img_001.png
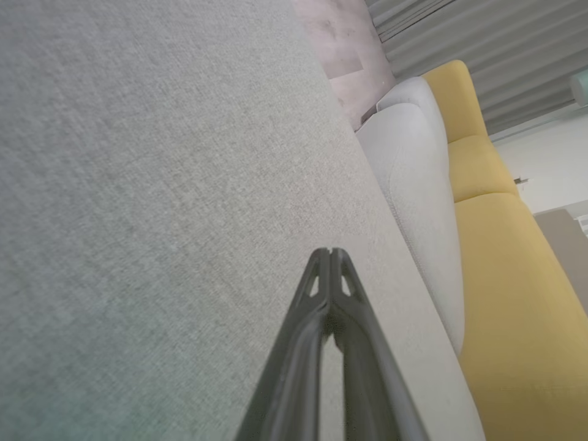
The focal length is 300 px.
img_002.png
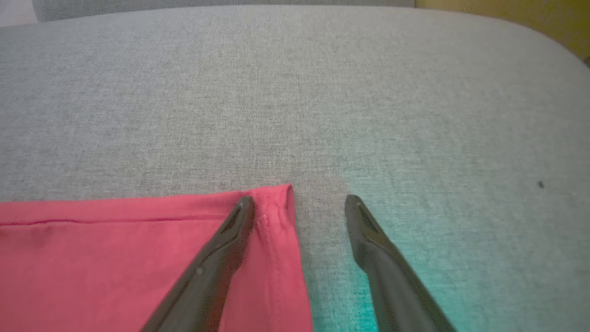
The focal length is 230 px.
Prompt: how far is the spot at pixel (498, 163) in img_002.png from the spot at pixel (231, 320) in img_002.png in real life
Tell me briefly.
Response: About 0.156 m apart.

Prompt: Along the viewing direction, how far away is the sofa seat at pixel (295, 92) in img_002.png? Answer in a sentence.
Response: I'd estimate 0.135 m.

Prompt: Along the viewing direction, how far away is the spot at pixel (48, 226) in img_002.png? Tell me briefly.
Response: 0.094 m, roughly.

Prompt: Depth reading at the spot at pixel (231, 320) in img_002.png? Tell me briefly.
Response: Approximately 0.081 m.

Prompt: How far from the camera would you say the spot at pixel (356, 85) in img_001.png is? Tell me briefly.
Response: Estimated at 1.858 m.

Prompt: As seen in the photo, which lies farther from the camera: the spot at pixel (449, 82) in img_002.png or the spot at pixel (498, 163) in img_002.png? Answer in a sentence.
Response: It's the spot at pixel (449, 82) in img_002.png.

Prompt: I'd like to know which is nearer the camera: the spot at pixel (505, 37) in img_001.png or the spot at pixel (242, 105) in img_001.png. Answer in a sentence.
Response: The spot at pixel (242, 105) in img_001.png is nearer the lens.

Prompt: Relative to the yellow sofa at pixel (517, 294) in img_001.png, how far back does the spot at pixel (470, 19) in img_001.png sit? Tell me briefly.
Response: Just about 1.948 m.

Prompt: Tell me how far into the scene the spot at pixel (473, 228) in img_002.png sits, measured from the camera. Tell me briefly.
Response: Close to 0.107 m.

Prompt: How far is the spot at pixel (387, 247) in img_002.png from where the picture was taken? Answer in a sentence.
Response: The depth is 0.075 m.

